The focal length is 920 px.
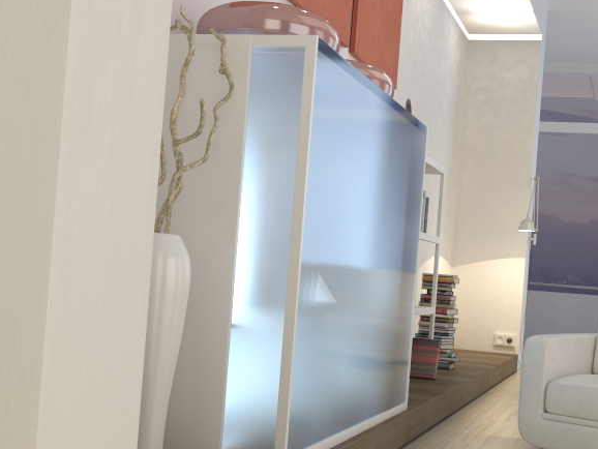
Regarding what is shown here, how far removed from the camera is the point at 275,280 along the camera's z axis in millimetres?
2955

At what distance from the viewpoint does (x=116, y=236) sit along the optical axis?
186cm

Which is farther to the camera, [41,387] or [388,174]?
[388,174]

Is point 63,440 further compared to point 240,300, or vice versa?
point 240,300

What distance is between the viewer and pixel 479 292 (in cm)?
872

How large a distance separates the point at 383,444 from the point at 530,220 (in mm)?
4491

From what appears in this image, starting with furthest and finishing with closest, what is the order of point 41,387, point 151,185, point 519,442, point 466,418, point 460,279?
1. point 460,279
2. point 466,418
3. point 519,442
4. point 151,185
5. point 41,387

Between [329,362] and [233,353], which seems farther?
[329,362]

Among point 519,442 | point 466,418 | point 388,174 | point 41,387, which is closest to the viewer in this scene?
point 41,387

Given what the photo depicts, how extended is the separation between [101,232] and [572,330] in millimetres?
10951

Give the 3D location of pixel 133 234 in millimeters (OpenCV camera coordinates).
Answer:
(-337, 21, 1927)

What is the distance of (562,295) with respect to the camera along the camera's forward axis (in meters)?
12.0

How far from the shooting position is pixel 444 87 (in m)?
8.03

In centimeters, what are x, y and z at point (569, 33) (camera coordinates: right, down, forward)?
(292, -207, 980)

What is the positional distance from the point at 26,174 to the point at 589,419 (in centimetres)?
322

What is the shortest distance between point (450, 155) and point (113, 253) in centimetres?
688

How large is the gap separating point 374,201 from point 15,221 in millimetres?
2148

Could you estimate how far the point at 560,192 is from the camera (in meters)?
16.3

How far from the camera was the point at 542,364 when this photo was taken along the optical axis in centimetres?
432

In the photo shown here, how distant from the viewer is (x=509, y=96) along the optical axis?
345 inches

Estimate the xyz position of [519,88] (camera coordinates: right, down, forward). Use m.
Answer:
(2.12, -1.31, 8.73)

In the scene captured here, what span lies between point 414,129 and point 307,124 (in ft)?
4.63

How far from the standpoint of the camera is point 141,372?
1980 millimetres
